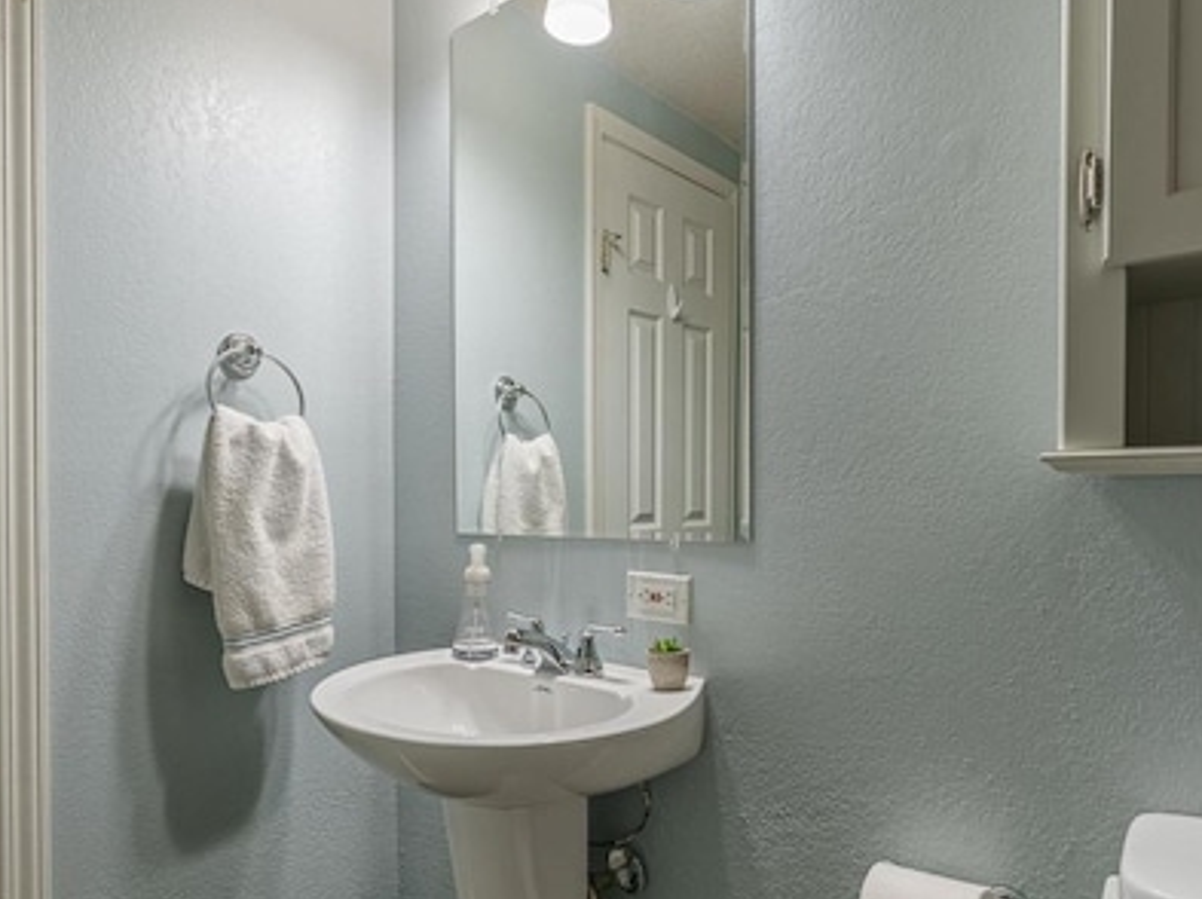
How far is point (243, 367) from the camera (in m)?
1.398
